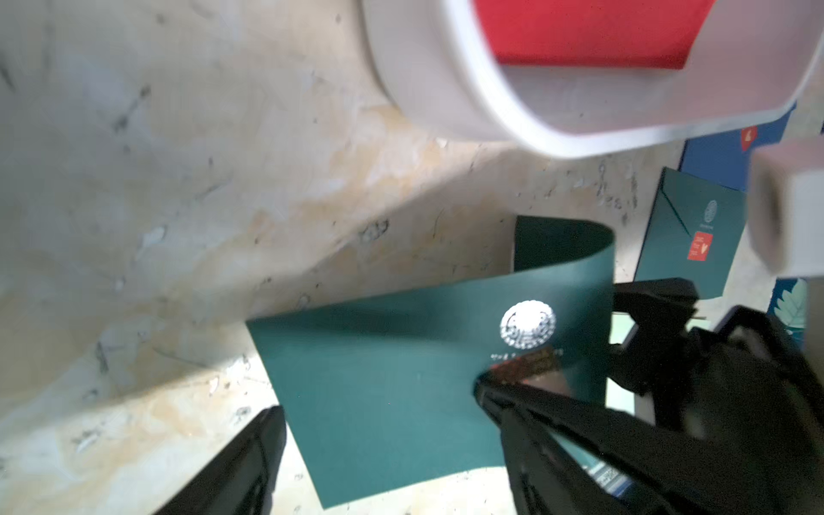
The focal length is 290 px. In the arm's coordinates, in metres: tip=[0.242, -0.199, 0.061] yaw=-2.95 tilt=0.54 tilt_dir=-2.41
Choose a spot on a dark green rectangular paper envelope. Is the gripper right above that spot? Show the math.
Dark green rectangular paper envelope: at (401, 379)
Spot straight below the gripper: (366, 371)
Gap right in the picture ~ 0.013 m
Gap up in the picture ~ -0.005 m
Picture right, in the arm's axes = (cos(yaw), sin(yaw)) = (cos(-2.95), sin(-2.95)) = (-0.982, -0.190)
Picture up, in the arm's axes = (-sin(yaw), cos(yaw)) = (0.190, -0.982)
Move = gap right * picture right + gap up * picture up = 0.013 * (-0.982, -0.190) + (-0.005) * (0.190, -0.982) = (-0.014, 0.002) m
New position = tip + move = (0.242, -0.199) + (-0.014, 0.002) = (0.228, -0.197) m
Length of the move = sqrt((-0.014)**2 + 0.002**2) = 0.014 m
Lined up (within 0.02 m)? 0.014 < 0.02, so yes
